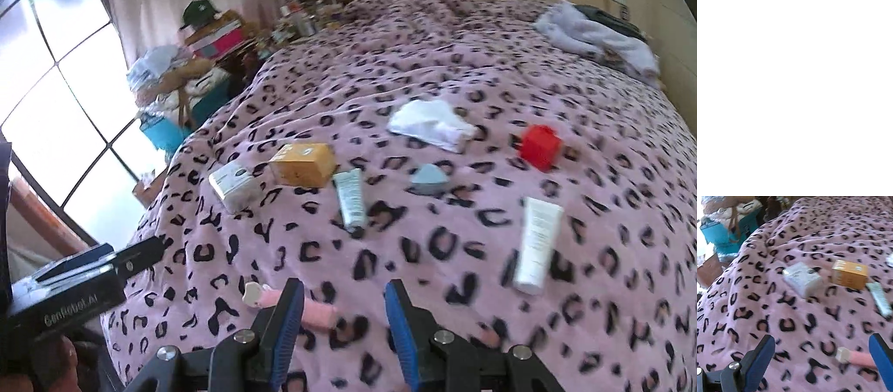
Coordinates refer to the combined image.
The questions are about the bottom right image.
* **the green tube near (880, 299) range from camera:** 11 in
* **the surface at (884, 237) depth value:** 18 in
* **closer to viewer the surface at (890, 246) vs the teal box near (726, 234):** The surface at (890, 246)
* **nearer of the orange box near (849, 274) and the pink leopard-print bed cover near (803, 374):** The pink leopard-print bed cover
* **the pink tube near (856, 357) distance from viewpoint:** 8 in
